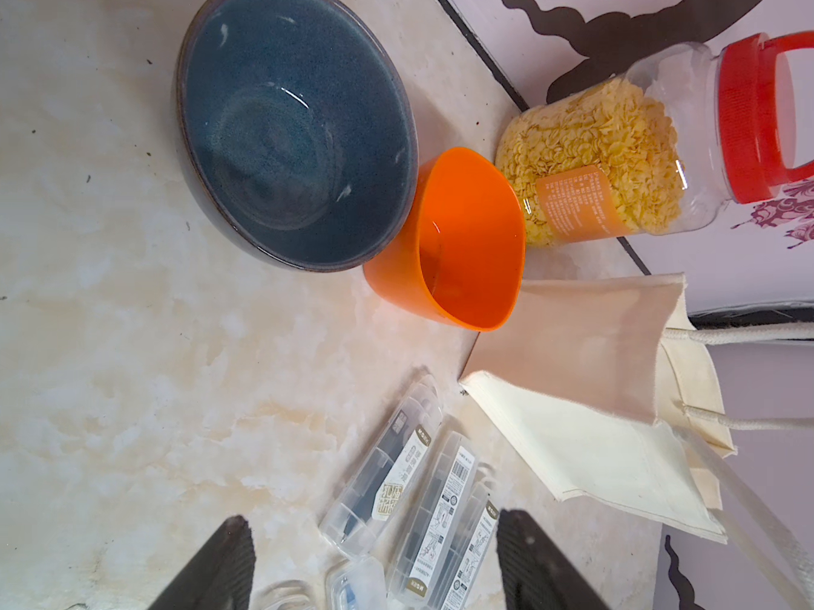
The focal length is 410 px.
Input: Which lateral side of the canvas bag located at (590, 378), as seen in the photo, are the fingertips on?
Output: Left
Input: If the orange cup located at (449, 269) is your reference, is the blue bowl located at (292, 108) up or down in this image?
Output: Up
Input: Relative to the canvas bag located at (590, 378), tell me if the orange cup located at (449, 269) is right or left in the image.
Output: Left
